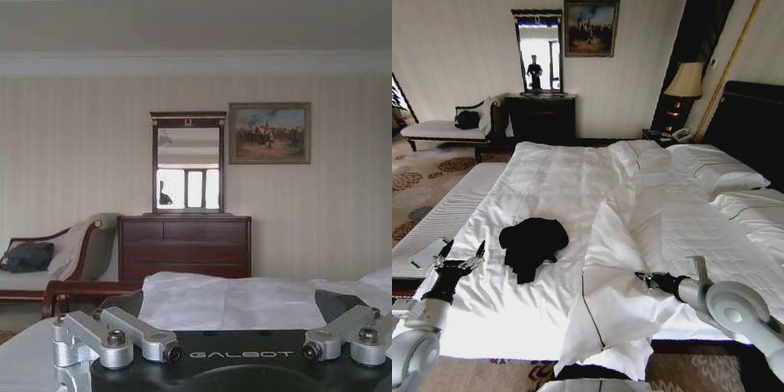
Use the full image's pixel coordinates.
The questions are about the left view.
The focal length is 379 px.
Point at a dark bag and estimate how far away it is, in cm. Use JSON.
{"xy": [27, 256], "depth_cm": 319.5}
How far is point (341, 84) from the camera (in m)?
3.706
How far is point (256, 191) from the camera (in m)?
3.726
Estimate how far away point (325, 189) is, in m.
3.713
